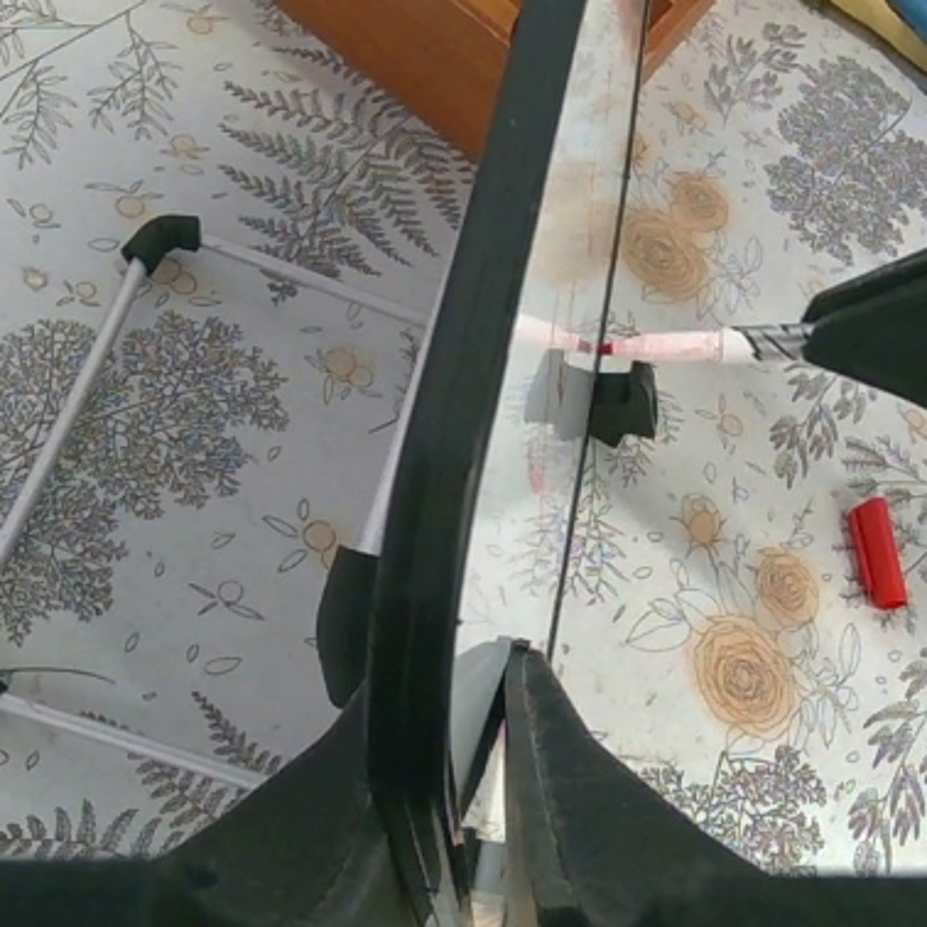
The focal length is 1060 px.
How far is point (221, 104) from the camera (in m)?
0.351
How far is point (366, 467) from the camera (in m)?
0.316
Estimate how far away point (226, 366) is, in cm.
31.1
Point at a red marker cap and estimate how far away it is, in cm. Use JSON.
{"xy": [876, 550], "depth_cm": 38.1}
